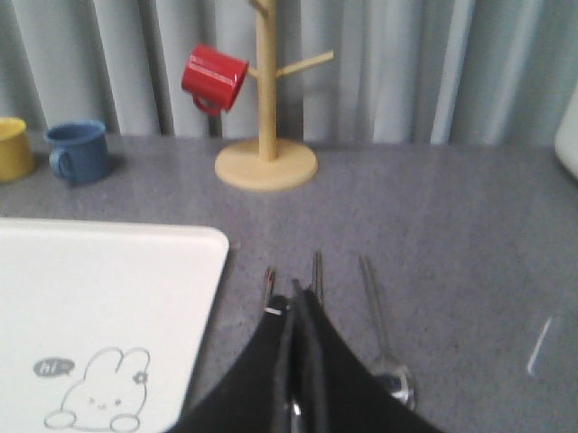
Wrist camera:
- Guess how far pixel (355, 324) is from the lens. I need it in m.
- Roughly 0.396 m from the viewpoint.
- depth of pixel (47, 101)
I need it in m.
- I'd say 0.719 m.
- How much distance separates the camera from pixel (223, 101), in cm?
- Pixel (223, 101) sits about 57.6 cm away.
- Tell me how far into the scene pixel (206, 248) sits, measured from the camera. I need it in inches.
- Roughly 18.8 in from the viewpoint.
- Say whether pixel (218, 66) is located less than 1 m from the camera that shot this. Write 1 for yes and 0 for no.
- 1
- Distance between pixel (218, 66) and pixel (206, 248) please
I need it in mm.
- Somewhere around 239 mm.
